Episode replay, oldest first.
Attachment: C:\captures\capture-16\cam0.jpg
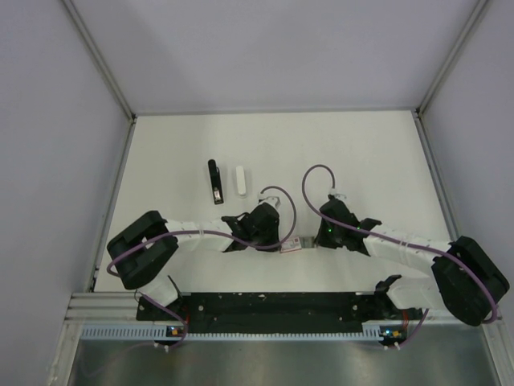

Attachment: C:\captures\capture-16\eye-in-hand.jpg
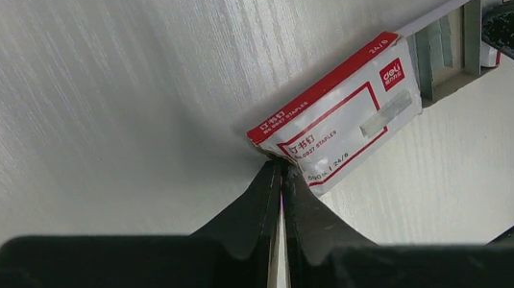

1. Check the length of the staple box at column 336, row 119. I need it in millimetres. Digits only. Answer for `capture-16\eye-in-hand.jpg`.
59
